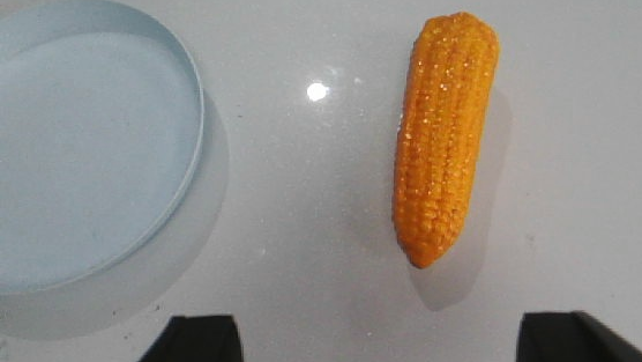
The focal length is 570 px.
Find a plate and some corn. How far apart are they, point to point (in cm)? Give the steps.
Plate: pixel (101, 90), depth ≈ 35.4 cm
Corn: pixel (455, 49), depth ≈ 29.0 cm
Gap across the image ≈ 20.9 cm
Depth gap = 35.4 − 29.0 = 6.4 cm
Distance = √(gap across the image² + depth gap²) = √(20.9² + 6.4²) = 21.9 cm
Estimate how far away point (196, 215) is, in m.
0.32
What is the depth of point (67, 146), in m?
0.34
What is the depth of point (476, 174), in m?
0.31
